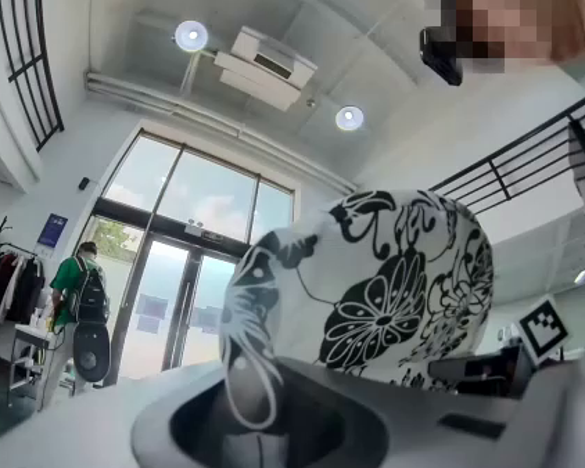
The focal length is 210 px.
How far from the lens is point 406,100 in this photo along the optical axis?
388.2cm

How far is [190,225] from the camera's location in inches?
115.53

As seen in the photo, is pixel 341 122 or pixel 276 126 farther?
pixel 276 126

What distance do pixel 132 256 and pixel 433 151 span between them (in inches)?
203.73

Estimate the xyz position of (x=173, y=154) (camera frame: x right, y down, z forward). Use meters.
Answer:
(-2.074, -1.490, 3.278)

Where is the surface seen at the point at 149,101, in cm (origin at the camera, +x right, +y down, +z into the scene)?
(-228.1, -230.5, 269.3)

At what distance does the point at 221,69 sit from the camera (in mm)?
3247

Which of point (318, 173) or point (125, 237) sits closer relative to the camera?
point (125, 237)

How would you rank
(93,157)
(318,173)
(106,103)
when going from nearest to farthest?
1. (93,157)
2. (106,103)
3. (318,173)

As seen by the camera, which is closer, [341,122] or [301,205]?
[341,122]

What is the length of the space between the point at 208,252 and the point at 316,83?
372.6 cm

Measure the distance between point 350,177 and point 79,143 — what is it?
17.542ft

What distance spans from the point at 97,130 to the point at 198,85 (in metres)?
2.128

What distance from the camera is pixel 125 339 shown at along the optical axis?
188.9 cm

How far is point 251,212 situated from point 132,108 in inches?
114.76

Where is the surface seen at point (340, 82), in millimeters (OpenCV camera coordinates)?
(1004, -2914, 3634)

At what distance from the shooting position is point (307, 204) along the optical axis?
4284 millimetres

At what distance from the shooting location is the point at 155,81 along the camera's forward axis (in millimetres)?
3029

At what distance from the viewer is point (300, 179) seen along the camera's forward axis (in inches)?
175.60

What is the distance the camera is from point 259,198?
404.8 centimetres

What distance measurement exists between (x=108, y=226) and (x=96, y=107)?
2224 millimetres

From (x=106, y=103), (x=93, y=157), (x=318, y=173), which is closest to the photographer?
(x=93, y=157)

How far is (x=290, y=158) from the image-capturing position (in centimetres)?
411.0
